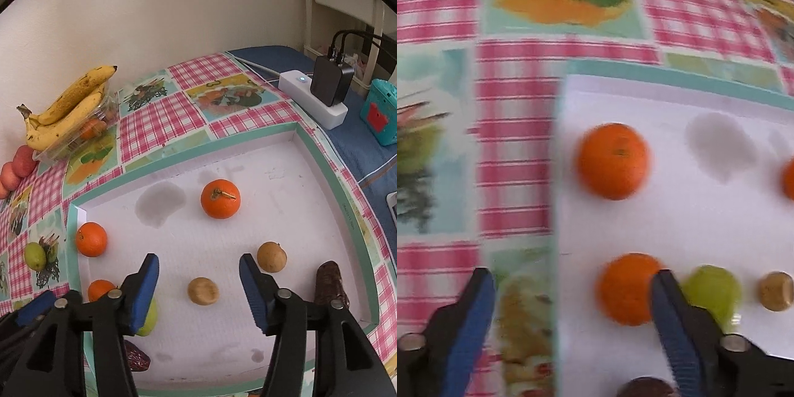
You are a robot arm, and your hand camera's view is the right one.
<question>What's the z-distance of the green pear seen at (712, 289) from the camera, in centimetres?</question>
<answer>15.9</answer>
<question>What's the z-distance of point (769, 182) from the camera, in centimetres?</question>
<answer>22.7</answer>
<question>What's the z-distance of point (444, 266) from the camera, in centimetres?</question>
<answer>16.3</answer>
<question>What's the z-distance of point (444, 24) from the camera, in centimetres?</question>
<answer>19.1</answer>
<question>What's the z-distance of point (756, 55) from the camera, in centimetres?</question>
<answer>25.5</answer>
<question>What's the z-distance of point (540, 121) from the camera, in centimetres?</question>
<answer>19.7</answer>
